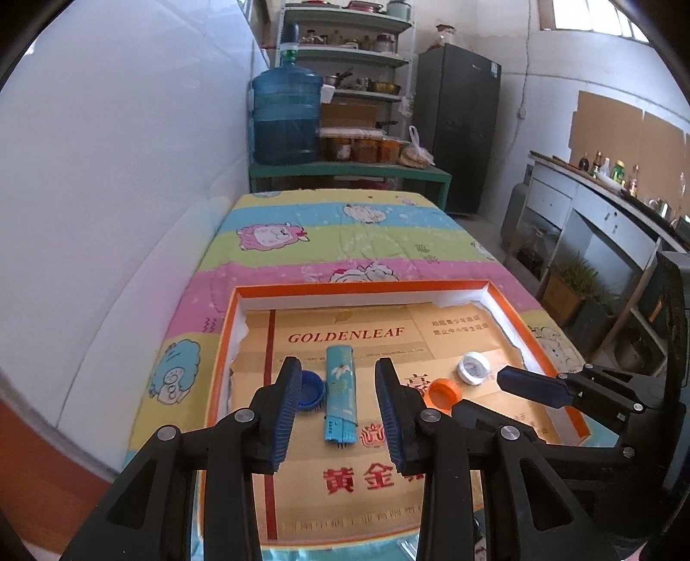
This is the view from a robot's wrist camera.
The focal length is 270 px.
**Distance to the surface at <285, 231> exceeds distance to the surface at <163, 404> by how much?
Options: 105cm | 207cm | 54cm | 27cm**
27cm

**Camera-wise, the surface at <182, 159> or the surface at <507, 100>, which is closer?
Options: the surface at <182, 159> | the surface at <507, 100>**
the surface at <182, 159>

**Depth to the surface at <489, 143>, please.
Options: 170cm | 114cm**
170cm

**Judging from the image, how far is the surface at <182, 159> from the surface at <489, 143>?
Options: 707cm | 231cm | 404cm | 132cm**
231cm

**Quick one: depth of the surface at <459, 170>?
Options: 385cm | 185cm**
185cm

